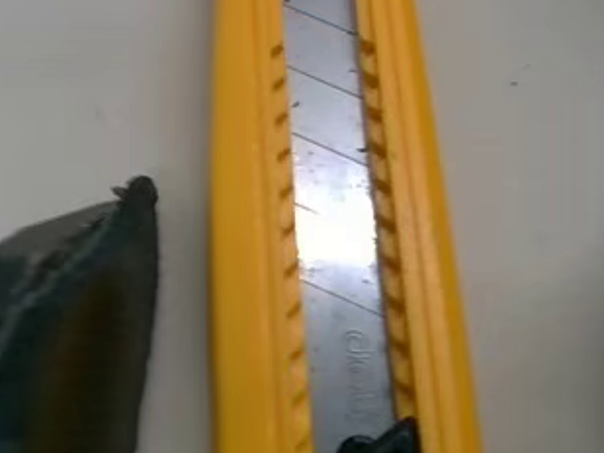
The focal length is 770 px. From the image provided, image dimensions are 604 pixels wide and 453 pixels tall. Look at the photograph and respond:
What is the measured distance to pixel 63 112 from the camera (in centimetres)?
10.7

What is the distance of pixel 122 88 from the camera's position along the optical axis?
0.11 metres

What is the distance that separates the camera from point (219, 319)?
8.7 centimetres

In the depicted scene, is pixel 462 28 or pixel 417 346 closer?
pixel 417 346

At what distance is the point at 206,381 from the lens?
95 mm

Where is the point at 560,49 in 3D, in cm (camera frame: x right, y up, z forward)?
(3.8, 2.6, 11.0)

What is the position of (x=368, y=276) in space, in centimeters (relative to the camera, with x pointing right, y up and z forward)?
(0.8, -0.6, 8.9)

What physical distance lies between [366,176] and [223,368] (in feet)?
0.09

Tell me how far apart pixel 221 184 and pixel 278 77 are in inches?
0.62

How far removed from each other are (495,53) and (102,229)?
2.43 inches

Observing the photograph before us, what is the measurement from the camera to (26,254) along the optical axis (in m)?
0.07

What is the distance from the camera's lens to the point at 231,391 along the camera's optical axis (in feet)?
0.27

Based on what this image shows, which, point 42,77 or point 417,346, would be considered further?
point 42,77

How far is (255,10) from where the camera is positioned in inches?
3.87

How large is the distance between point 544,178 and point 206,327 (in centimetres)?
4.9

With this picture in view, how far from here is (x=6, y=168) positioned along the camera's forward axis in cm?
10.4

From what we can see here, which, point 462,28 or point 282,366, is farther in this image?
point 462,28

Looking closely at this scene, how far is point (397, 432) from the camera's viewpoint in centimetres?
7.9

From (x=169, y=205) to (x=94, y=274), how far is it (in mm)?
30

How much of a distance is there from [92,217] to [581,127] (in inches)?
2.62

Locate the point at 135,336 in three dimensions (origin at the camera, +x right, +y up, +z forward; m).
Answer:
(-0.018, -0.012, 0.085)
